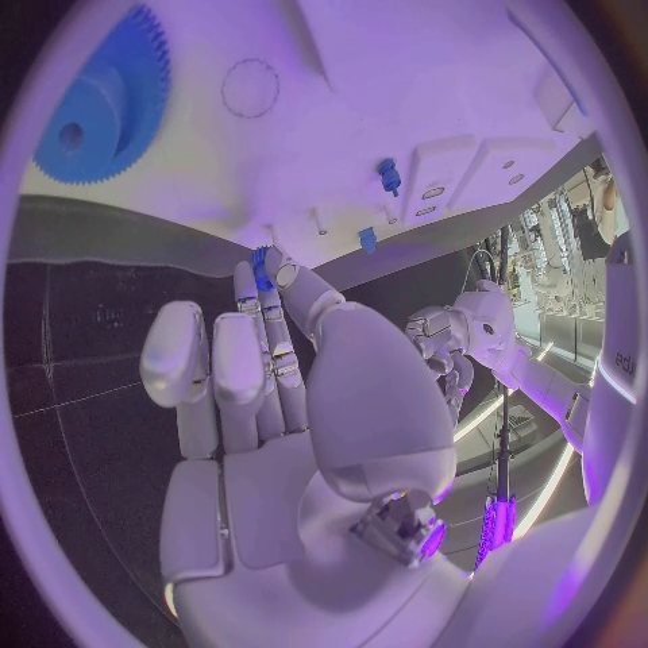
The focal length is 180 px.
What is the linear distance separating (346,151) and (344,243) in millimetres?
160

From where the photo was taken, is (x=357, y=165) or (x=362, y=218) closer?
(x=357, y=165)

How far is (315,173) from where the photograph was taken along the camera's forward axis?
109 mm

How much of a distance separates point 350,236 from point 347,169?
12.6 centimetres

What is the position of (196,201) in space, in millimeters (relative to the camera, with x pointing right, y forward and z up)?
(-80, 93, 64)

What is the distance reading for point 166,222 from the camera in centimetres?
9.6

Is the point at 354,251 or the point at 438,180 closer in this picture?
the point at 438,180

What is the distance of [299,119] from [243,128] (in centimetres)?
2.7

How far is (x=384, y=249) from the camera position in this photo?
1.087ft

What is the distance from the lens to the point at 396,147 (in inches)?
3.81

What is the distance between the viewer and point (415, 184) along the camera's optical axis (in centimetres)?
12.9

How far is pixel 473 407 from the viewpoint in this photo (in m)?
1.089

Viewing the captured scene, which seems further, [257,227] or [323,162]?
[257,227]

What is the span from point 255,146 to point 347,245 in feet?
0.663

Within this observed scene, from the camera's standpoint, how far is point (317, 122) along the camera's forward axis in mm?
72

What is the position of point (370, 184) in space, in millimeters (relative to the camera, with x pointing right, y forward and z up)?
(44, 134, 94)

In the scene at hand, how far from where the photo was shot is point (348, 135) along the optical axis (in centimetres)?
8.4

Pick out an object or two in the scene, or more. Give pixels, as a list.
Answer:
- blue gear [101, 101]
